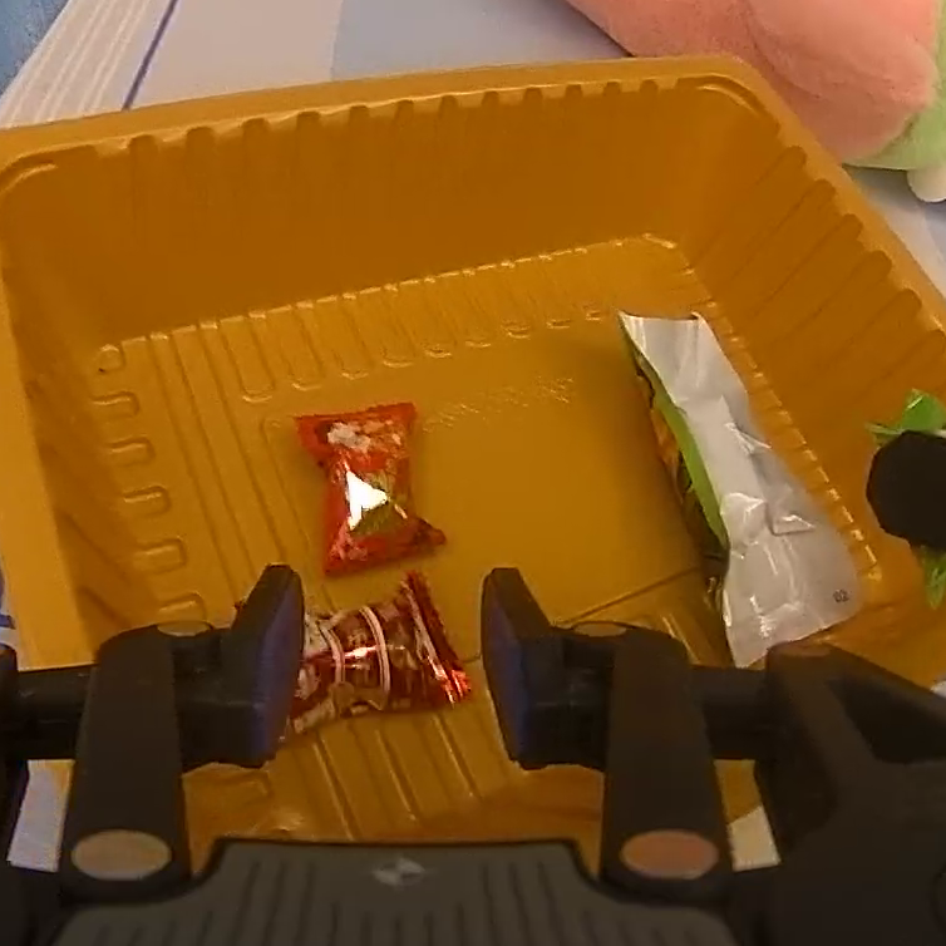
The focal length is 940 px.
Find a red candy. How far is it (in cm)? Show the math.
Location: (360, 452)
Edges: (356, 412), (385, 562)
Apparent size = √((385 - 356)² + (562 - 412)²) = 153 px
True size ≈ 4.1 cm
Depth = focal length × true size / apparent size = 940 × 4.1 / 153 = 25.2 cm
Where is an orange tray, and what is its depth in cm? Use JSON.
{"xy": [172, 282], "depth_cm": 26.7}
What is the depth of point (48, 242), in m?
0.239
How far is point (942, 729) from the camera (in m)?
0.073
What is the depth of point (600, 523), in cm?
26.8
